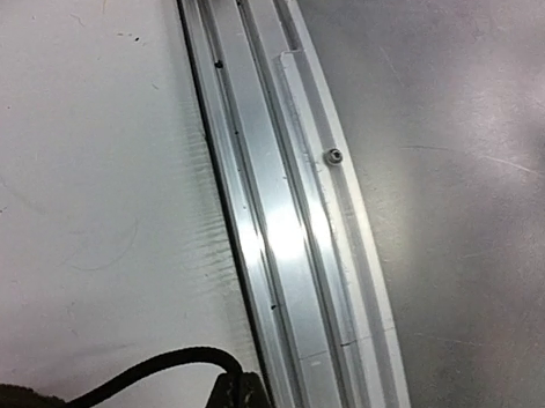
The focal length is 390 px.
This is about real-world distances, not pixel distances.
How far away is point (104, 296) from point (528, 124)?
1.270ft

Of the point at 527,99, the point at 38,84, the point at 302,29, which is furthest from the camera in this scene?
the point at 527,99

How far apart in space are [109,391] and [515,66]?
17.69 inches

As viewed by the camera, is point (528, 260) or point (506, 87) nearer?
point (528, 260)

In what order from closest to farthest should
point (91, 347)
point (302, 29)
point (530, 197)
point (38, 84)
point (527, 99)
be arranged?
point (91, 347) → point (38, 84) → point (302, 29) → point (530, 197) → point (527, 99)

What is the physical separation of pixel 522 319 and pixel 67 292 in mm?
344

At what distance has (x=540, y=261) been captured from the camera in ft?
0.962

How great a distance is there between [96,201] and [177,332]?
0.320 ft

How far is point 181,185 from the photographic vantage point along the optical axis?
0.819ft

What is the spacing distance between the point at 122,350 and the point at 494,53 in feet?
1.339

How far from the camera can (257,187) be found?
24.9cm

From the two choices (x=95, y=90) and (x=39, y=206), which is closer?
(x=39, y=206)

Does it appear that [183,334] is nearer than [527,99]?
Yes

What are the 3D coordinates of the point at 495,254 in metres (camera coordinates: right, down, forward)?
(0.181, 0.042, 0.284)

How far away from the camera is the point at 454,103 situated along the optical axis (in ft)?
0.991

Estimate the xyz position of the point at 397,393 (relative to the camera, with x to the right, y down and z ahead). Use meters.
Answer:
(0.087, 0.130, 0.241)

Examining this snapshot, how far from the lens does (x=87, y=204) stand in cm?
23.3

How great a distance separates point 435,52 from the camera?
30.9 centimetres

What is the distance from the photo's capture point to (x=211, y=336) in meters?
0.235

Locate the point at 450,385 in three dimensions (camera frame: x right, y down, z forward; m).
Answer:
(0.133, 0.134, 0.252)

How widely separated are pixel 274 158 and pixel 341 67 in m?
0.094

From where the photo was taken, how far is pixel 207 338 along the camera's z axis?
0.770ft

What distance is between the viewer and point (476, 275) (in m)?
0.275
